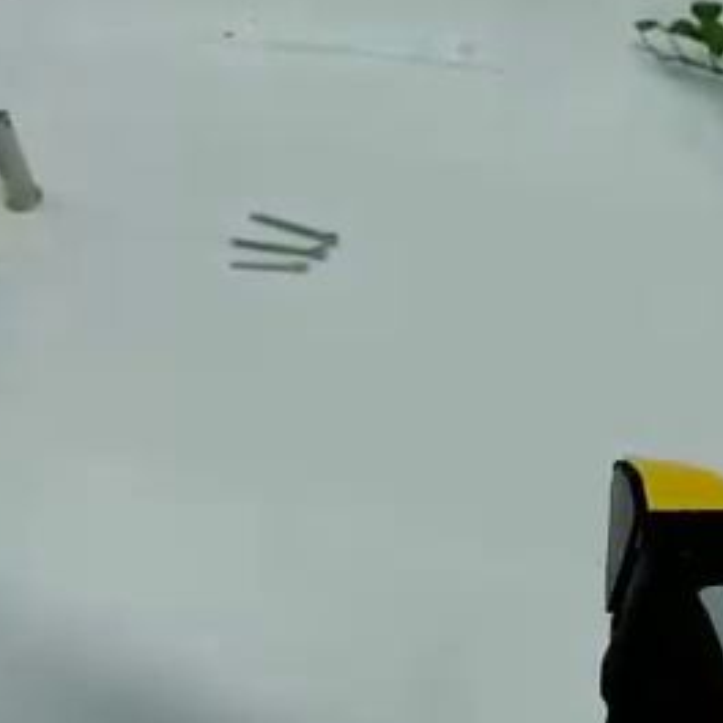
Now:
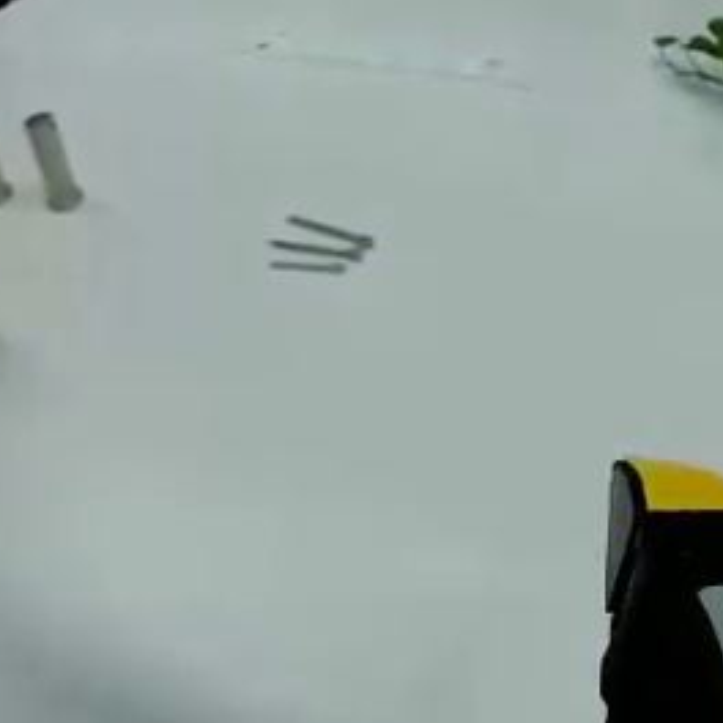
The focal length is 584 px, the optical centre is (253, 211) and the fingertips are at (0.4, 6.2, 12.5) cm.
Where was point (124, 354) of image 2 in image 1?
[87, 356]
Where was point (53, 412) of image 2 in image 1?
[20, 412]
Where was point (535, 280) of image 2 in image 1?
[513, 274]
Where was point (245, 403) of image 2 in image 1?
[209, 409]
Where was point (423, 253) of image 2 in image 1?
[396, 245]
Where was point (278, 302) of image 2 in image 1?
[248, 300]
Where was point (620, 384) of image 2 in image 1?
[605, 380]
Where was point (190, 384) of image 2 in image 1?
[153, 388]
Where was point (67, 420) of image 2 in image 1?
[34, 421]
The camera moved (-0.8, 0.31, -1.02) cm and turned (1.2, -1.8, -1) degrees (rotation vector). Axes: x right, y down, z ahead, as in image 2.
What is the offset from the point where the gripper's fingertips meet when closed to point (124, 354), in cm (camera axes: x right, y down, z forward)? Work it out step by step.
In image 1: (87, 356)
Lens distortion: too large to triangulate
Depth: about 27.7 cm
Right of the camera: about -6.4 cm
Down from the camera: about 7.1 cm
Offset = (right, down, depth) - fingertips = (-6.4, 7.1, 27.7) - (0.4, 6.2, 12.5) = (-6.8, 0.9, 15.2) cm
Would the fingertips close on that exact spot? no
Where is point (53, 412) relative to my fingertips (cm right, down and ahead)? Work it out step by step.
In image 1: (20, 412)
Lens distortion: too large to triangulate
Depth: about 25.2 cm
Right of the camera: about -9.4 cm
Down from the camera: about 9.5 cm
Offset = (right, down, depth) - fingertips = (-9.4, 9.5, 25.2) - (0.4, 6.2, 12.5) = (-9.8, 3.3, 12.7) cm
Would the fingertips close on that exact spot? no
